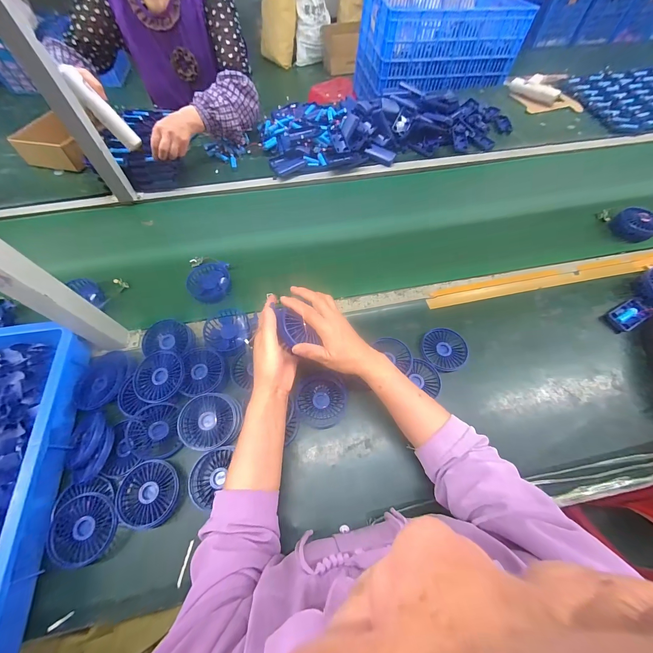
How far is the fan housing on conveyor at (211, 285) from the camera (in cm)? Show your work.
Edges: (185, 282), (231, 282)
Actual span ~ 10.0 cm
Span in pixels = 231 - 185 = 46 px
Focal length ~ 280 px
Depth = focal length * actual span / span in pixels = 280 * 10.0 / 46 = 60.9 cm
